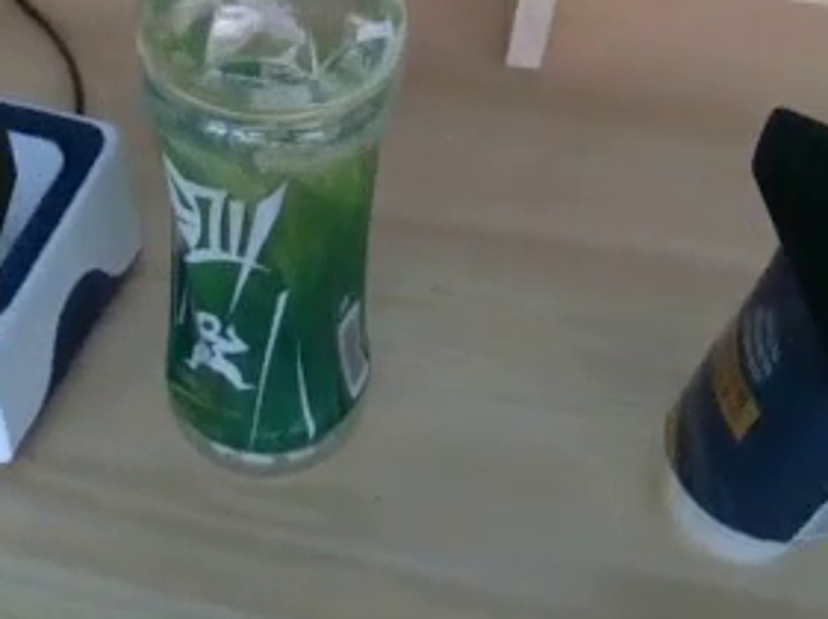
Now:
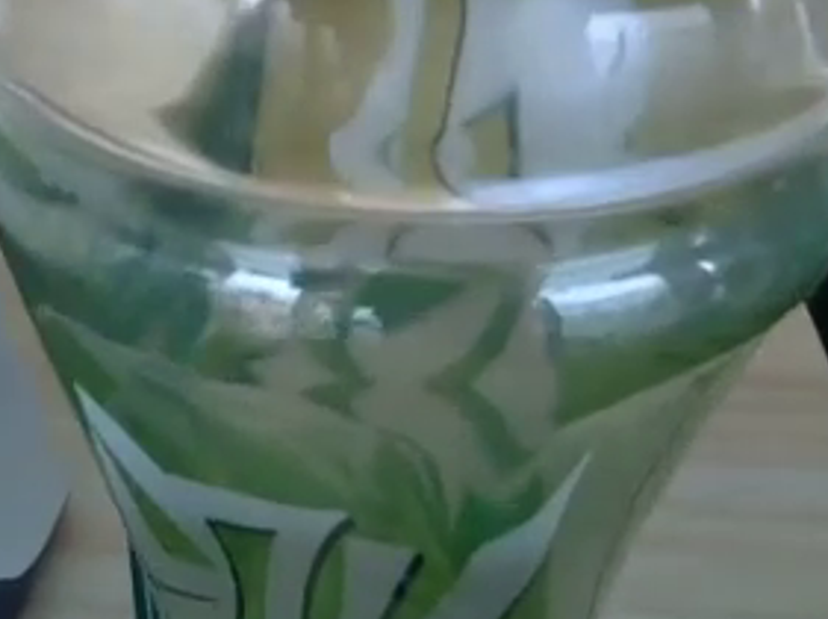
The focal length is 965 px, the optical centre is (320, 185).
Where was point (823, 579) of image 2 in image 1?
[531, 338]
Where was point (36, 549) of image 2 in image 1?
[121, 265]
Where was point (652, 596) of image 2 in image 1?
[436, 333]
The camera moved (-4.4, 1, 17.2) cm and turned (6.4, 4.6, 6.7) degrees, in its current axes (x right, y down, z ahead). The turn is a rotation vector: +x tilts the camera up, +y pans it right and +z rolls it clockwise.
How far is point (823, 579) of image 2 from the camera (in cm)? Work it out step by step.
Match in image 1: (531, 338)
Lens distortion: small
Without the rotation = (531, 338) rotated by (-6.4, -4.6, -6.7) degrees = (478, 426)
Disparity in x = 478 - 823 = -345 px
Pixels from centre = 478 - 320 = 158 px
Depth = (focal length · move right - pixels from centre · move ahead) / disparity = (965 · (-4.4) - 158 · 17.2) / (-345) = (-4246 - 2717.6) / (-345) = -6963.6 / (-345) = 20.2 cm
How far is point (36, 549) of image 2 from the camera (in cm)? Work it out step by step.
Match in image 1: (121, 265)
Lens distortion: small
Without the rotation = (121, 265) rotated by (-6.4, -4.6, -6.7) degrees = (52, 406)
Disparity in y = 406 - 549 = -143 px
Pixels from centre = 406 - 185 = 221 px
Depth = (focal length · move down - pixels from centre · move ahead) / disparity = (965 · 1 - 221 · 17.2) / (-143) = (965 - 3801.2) / (-143) = -2836.2 / (-143) = 19.8 cm
